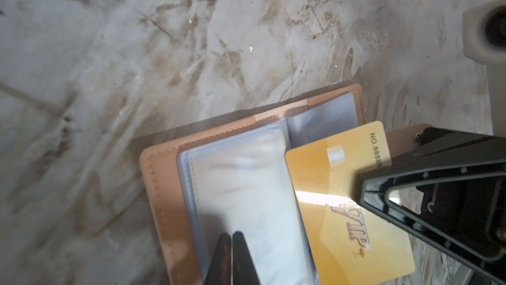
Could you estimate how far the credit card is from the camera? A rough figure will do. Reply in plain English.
Roughly 0.12 meters from the viewpoint.
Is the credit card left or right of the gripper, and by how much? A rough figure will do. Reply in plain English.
Best guess: 0.06 meters to the right.
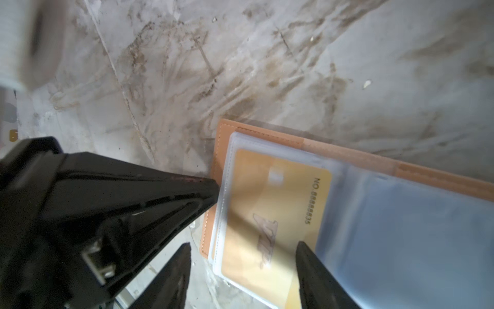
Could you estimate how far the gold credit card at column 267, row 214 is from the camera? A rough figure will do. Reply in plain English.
Roughly 0.11 meters from the viewpoint.
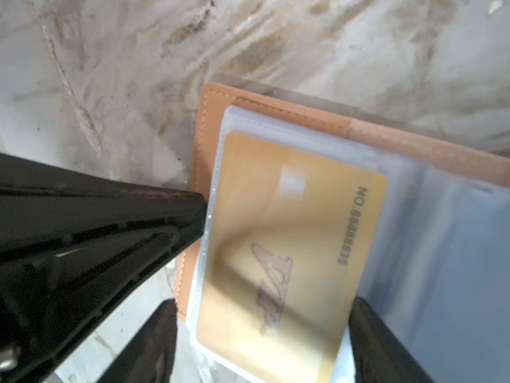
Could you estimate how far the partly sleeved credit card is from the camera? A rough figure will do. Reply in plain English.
Roughly 0.09 meters from the viewpoint.
